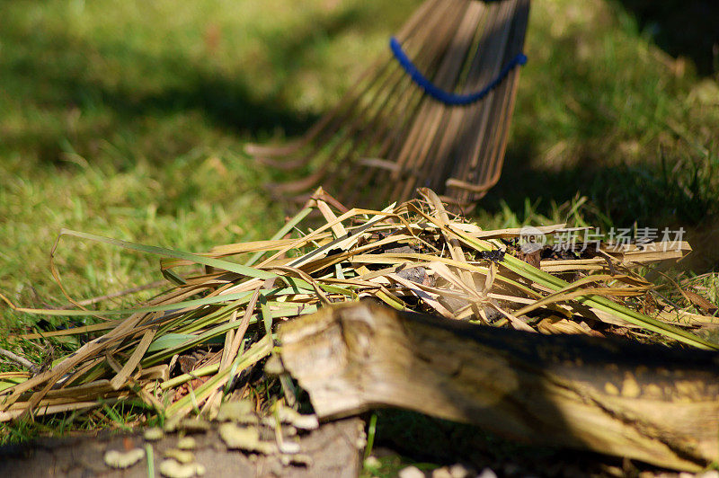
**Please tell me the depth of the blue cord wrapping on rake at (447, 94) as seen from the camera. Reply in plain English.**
The depth of the blue cord wrapping on rake at (447, 94) is 1191 mm.

